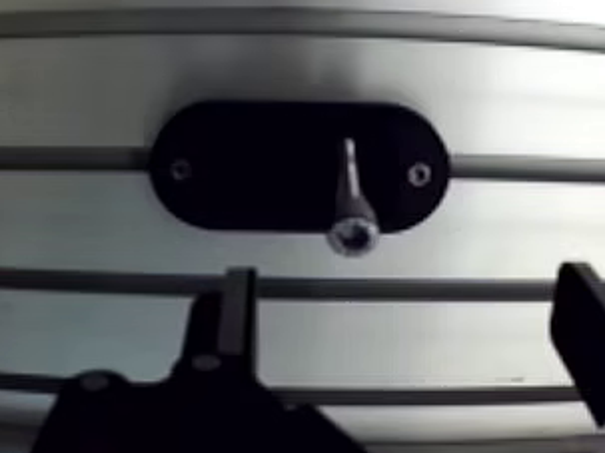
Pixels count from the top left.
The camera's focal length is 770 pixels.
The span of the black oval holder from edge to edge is 4.5 cm.
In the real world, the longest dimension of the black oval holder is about 10.4 cm.
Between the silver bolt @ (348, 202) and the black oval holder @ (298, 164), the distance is 3.5 cm.
